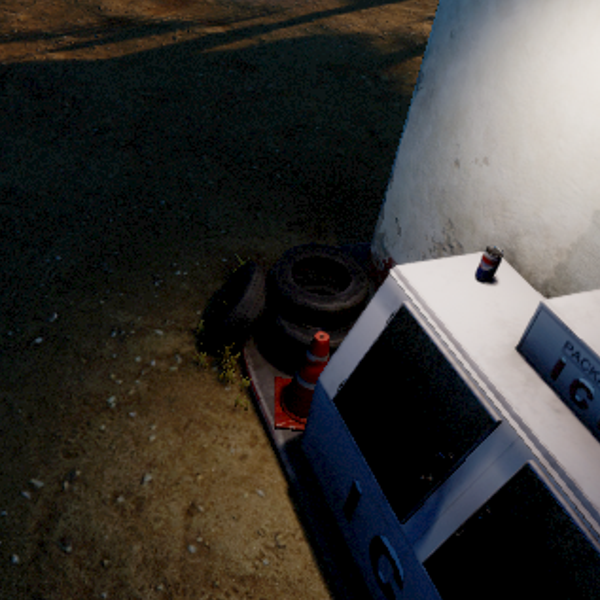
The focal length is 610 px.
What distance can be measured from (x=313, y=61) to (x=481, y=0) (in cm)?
687

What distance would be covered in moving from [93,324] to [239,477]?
178 cm

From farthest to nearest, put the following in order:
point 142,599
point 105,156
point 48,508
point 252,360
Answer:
point 105,156 > point 252,360 > point 48,508 > point 142,599

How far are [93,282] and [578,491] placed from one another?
159 inches

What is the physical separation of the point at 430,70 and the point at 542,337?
179 cm

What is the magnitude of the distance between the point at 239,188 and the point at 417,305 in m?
3.98

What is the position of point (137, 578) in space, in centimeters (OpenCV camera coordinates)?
(-94, 155, 349)

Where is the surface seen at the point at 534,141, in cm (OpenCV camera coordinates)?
(112, -79, 309)

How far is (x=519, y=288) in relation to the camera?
3.25 metres

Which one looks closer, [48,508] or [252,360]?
[48,508]

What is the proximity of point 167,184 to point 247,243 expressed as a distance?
1349 mm

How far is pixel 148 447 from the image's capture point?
159 inches

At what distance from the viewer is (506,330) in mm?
3000

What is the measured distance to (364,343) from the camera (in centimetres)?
336

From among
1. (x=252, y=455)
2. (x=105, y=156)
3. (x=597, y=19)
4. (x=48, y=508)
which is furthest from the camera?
(x=105, y=156)

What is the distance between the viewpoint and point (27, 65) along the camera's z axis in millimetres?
8358

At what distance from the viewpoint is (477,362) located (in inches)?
111

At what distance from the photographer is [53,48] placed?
8.97m

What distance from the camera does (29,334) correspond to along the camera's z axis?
15.4 feet

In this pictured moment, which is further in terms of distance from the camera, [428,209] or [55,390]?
[55,390]

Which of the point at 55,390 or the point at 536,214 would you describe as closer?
the point at 536,214

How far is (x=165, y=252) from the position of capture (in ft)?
18.4

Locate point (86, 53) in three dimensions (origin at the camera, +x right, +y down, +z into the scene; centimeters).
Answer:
(-343, -396, 897)
